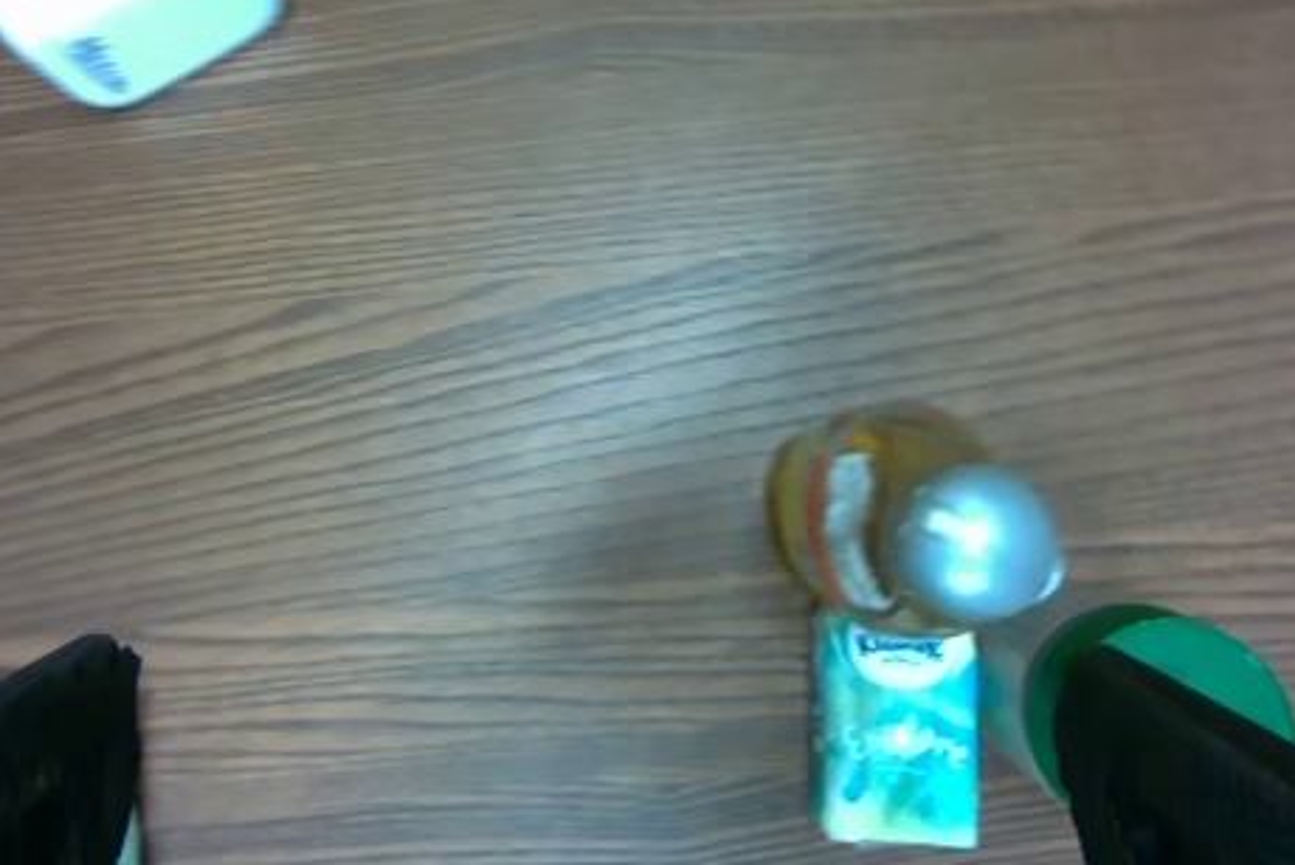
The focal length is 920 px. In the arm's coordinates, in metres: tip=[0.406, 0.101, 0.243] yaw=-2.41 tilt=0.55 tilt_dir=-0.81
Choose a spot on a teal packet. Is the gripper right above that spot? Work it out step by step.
Teal packet: pixel (893, 680)
Going straight down, the gripper lands at: (631, 530)
Error right in the image: about 0.088 m
Error up in the image: about -0.048 m
Image right, in the arm's axes = (cos(yaw), sin(yaw)) = (cos(-2.41), sin(-2.41)) = (-0.744, -0.668)
Image up, in the arm's axes = (-sin(yaw), cos(yaw)) = (0.668, -0.744)
Move = error right * image right + error up * image up = 0.088 * (-0.744, -0.668) + (-0.048) * (0.668, -0.744) = (-0.098, -0.023) m
Goal = tip + move = (0.406, 0.101) + (-0.098, -0.023) = (0.308, 0.078) m
Length of the move = sqrt((-0.098)^2 + (-0.023)^2) = 0.101 m
Lined up (within 0.02 m)? 0.101 >= 0.02, so no
